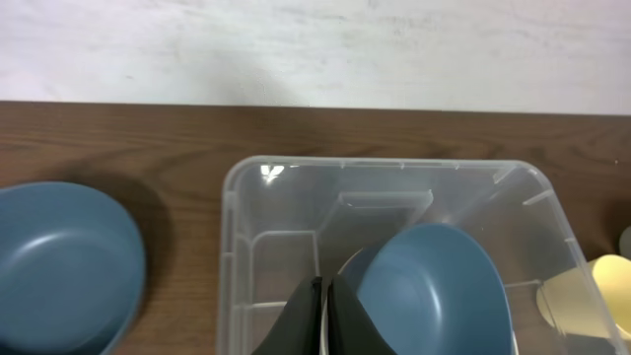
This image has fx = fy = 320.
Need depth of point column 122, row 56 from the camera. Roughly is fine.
~32cm.
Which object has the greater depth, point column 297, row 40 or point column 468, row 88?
Point column 468, row 88.
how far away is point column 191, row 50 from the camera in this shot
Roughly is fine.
~33cm.
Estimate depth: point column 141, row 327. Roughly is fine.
~29cm.
